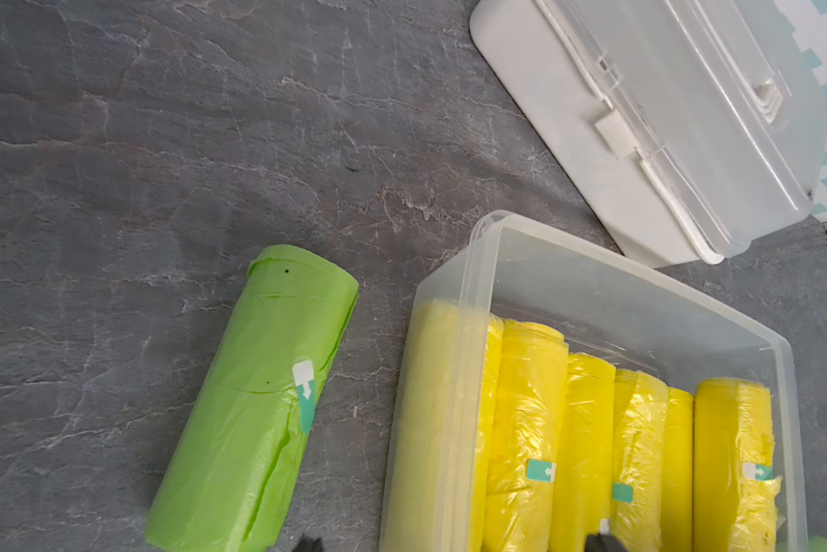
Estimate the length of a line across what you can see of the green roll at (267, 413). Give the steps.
True size ≈ 4.7 cm
Endpoints: (202, 387), (309, 430)
Size in pixels = √((309 − 202)² + (430 − 387)²) = 115 px
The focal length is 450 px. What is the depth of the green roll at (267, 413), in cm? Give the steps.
Distance = focal length × true size / size in pixels = 450 × 4.7 / 115 = 18.4 cm
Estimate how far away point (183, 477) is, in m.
0.174
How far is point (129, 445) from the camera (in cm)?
19.5
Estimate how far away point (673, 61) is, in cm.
27.5
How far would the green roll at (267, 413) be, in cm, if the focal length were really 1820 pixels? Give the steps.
Distance = focal length × true size / size in pixels = 1820 × 4.7 / 115 = 74.4 cm
